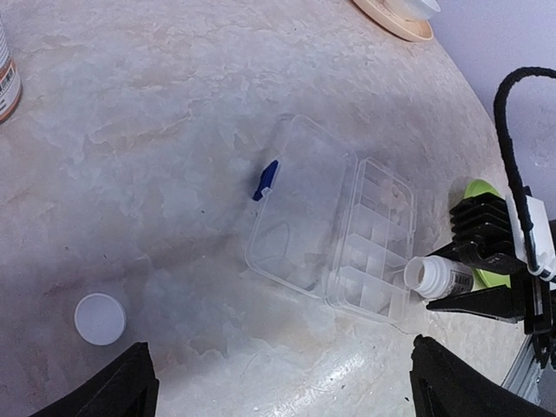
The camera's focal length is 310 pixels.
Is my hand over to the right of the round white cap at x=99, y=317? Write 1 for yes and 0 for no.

1

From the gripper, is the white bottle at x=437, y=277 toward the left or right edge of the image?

right

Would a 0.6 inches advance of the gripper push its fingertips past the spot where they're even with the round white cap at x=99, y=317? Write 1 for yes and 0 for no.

0

